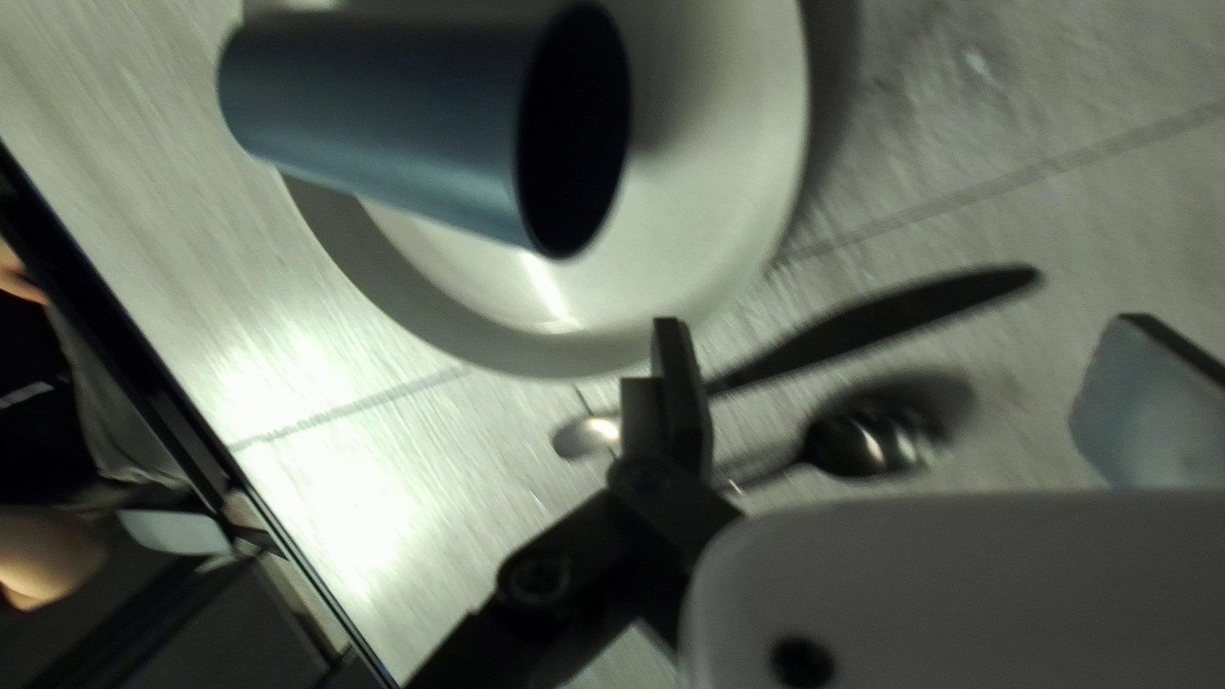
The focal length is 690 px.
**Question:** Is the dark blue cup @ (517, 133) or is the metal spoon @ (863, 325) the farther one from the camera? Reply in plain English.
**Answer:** Of the dark blue cup @ (517, 133) and the metal spoon @ (863, 325), the one farther from the camera is the metal spoon.

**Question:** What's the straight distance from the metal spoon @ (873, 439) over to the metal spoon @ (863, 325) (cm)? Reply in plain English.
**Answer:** Measured in 3D, the distance from the metal spoon @ (873, 439) to the metal spoon @ (863, 325) is 5.4 cm.

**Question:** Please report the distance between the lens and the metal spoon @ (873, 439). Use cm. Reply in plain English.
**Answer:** The distance from the camera to the metal spoon @ (873, 439) is 30.4 cm.

